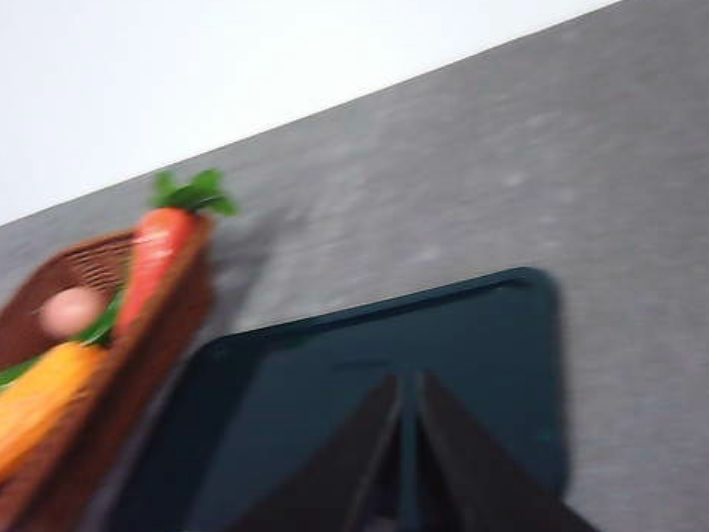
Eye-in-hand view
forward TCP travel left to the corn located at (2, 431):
26 centimetres
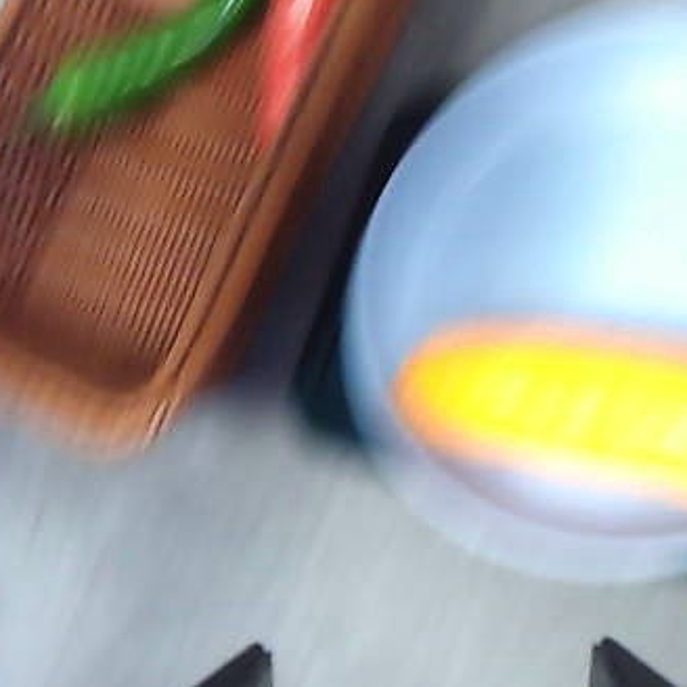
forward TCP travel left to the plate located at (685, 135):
25 centimetres
